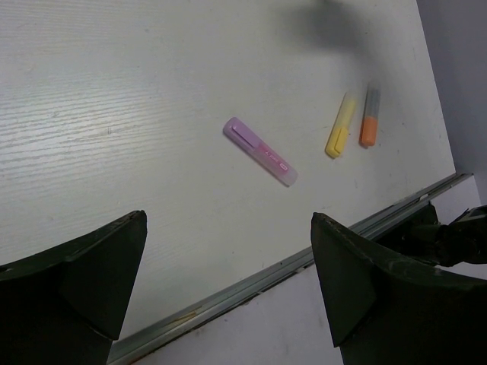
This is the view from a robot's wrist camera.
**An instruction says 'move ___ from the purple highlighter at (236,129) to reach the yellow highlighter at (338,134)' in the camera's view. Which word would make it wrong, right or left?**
left

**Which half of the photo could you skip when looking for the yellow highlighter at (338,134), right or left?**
left

